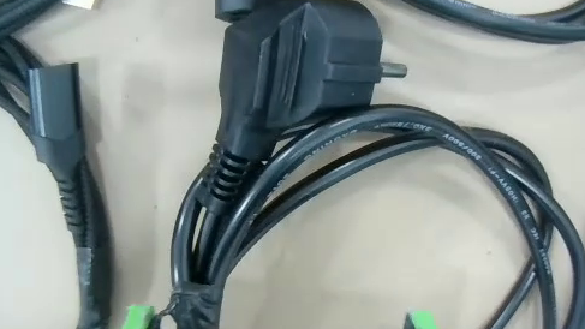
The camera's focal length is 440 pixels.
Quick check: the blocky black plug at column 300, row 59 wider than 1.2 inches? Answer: Yep
